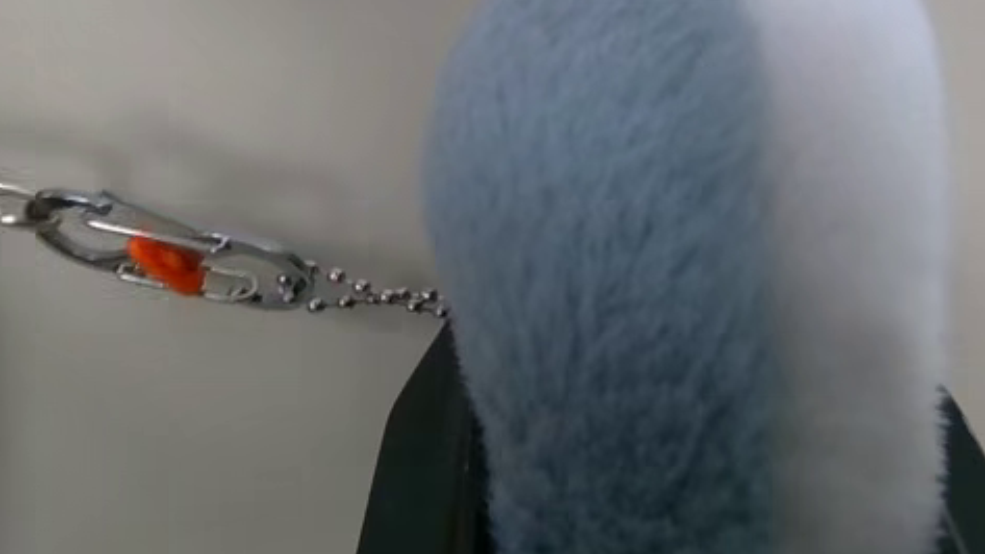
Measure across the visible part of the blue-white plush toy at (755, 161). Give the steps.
Real size ≈ 3.8 cm
Endpoints: (427, 164), (944, 160)
Apparent size = √((944 - 427)² + (164 - 160)²) = 517 px
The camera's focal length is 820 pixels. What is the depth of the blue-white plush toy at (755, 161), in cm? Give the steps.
Depth = focal length · real size / apparent size = 820 · 3.8 / 517 = 6.0 cm
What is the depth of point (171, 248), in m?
0.110
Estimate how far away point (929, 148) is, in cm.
5.8
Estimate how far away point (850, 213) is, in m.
0.054
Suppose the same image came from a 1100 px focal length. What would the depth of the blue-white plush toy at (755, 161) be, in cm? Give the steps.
Depth = focal length · real size / apparent size = 1100 · 3.8 / 517 = 8.1 cm
